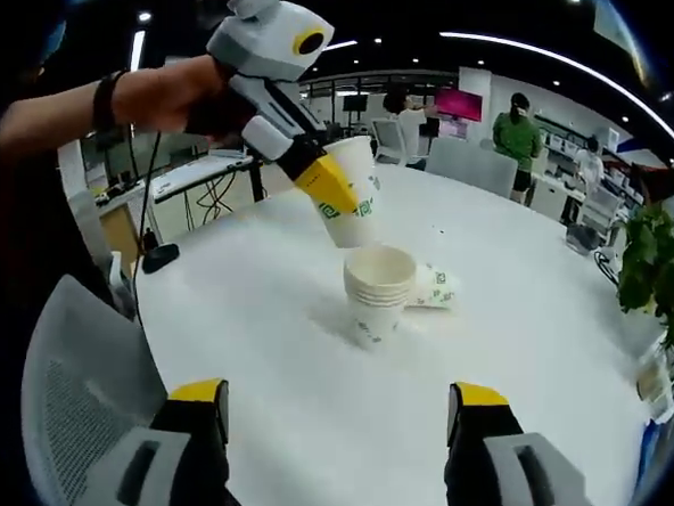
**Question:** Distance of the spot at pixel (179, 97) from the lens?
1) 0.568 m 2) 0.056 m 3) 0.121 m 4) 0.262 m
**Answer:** 3

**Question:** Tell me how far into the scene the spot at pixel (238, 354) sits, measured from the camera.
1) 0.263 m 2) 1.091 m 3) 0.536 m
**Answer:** 1

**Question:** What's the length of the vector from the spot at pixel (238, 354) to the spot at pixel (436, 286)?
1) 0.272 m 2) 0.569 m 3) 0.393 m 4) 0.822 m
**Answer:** 1

